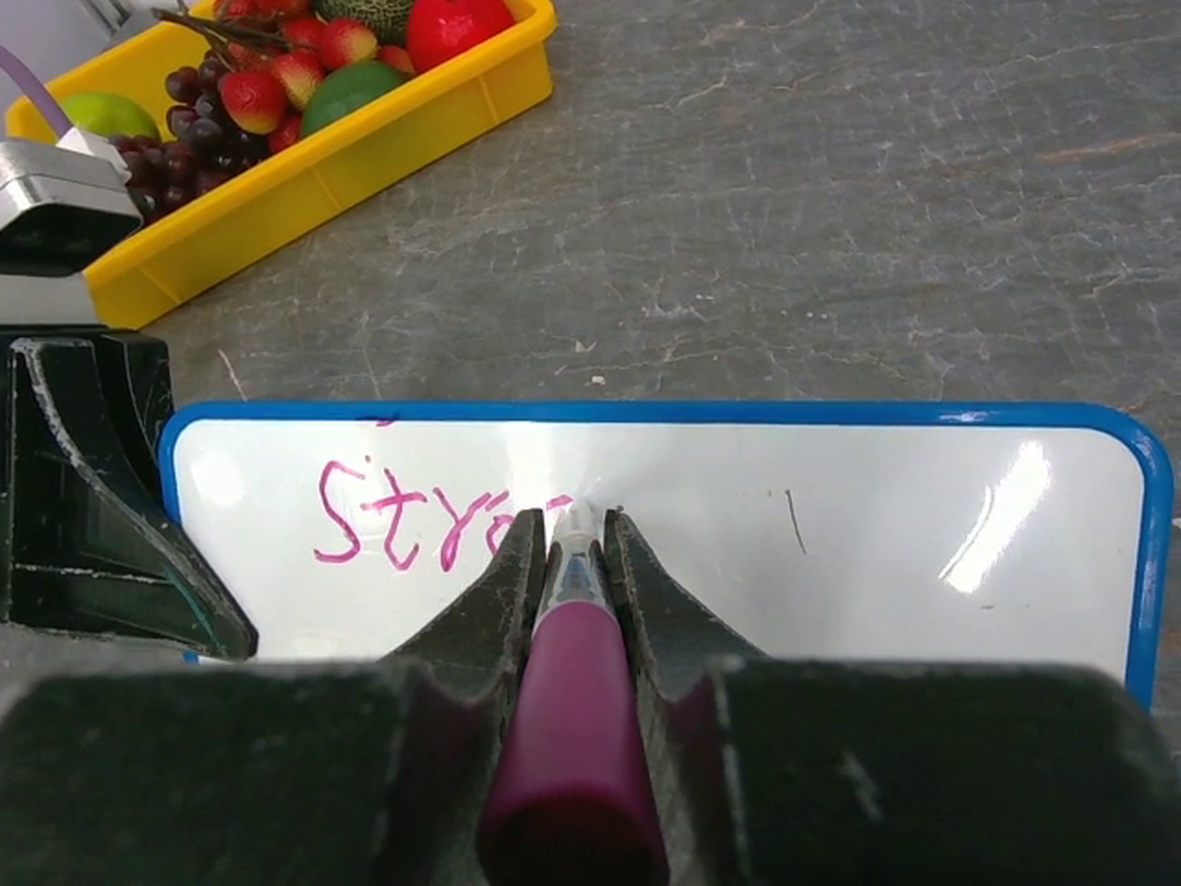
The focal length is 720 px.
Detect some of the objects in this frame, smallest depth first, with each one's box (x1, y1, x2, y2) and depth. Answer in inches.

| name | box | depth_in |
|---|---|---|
| whiteboard with blue frame | [161, 402, 1172, 703] | 7.6 |
| green lime | [301, 61, 410, 138] | 18.3 |
| red strawberry | [220, 70, 288, 135] | 18.3 |
| yellow plastic bin | [6, 0, 555, 329] | 18.5 |
| red strawberry | [268, 50, 325, 111] | 19.1 |
| red strawberry | [319, 18, 378, 70] | 19.1 |
| red strawberry | [268, 114, 303, 155] | 19.2 |
| red strawberry | [376, 46, 413, 76] | 19.7 |
| red strawberry | [280, 17, 325, 50] | 19.8 |

